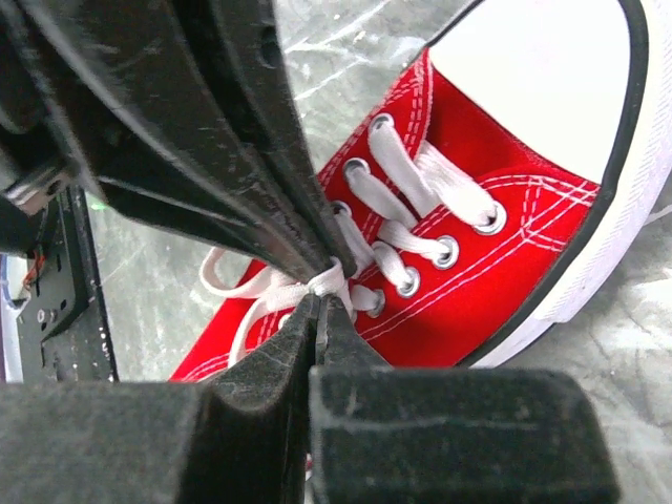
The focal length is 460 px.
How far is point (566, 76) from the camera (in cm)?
11.2
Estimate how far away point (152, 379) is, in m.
0.275
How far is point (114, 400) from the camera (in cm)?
3.3
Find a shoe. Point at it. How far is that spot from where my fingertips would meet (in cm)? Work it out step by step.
Where the fingertips would meet: pixel (323, 307), depth ~ 14.9 cm
Shoe: pixel (491, 181), depth ~ 12.2 cm
Forward = object depth - fingertip depth = 12.2 - 14.9 = -2.7 cm
Right of the fingertips ~ 4.6 cm
Down from the fingertips ~ -3.7 cm
Straight-line distance = sqrt(forward**2 + right**2 + down**2) = sqrt((-2.7)**2 + 4.6**2 + (-3.7)**2) = 6.5 cm
